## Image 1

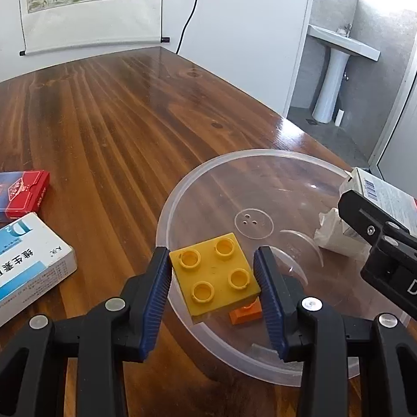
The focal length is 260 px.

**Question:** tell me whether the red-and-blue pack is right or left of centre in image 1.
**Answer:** Left

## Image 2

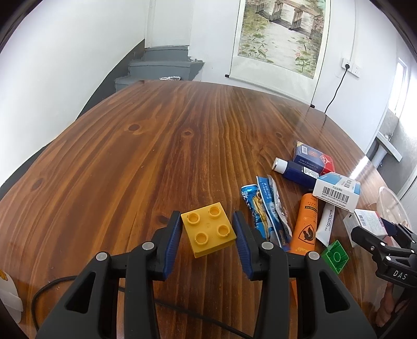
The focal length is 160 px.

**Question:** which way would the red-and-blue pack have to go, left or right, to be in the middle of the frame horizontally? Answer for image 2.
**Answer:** Left

